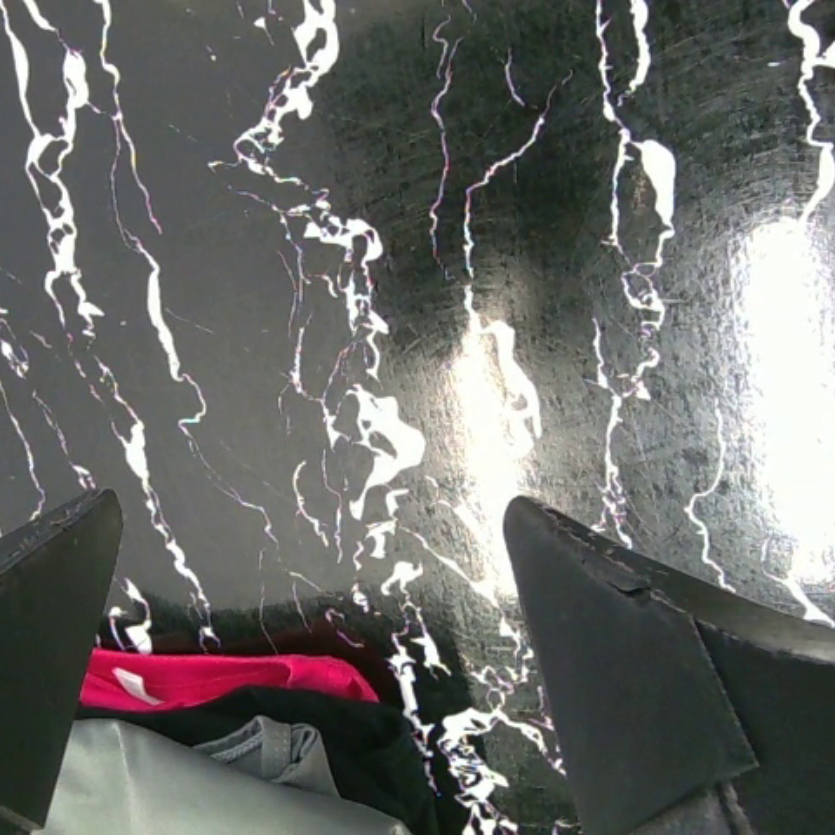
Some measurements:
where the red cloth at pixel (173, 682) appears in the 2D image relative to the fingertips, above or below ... below
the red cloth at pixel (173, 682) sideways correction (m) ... 0.07 to the left
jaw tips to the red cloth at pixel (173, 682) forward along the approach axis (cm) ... 4
